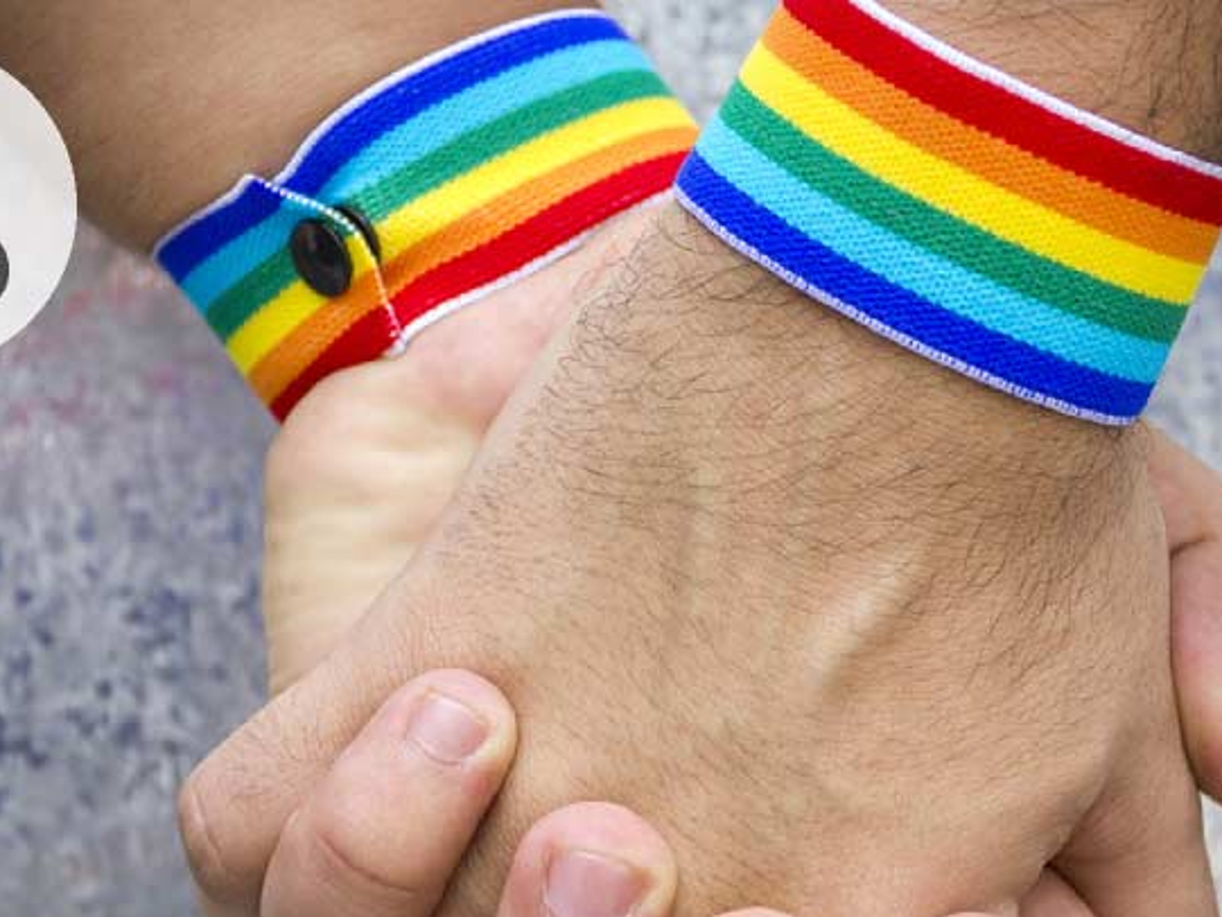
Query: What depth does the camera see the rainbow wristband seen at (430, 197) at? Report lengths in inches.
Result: 15 in from the camera.
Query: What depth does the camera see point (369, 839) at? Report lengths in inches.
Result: 13 in from the camera.
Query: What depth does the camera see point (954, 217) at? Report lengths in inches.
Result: 13 in from the camera.
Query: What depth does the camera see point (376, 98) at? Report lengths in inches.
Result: 15 in from the camera.
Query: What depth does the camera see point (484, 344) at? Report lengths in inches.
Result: 15 in from the camera.
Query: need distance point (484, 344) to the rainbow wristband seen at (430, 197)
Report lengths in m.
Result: Close to 0.02 m.
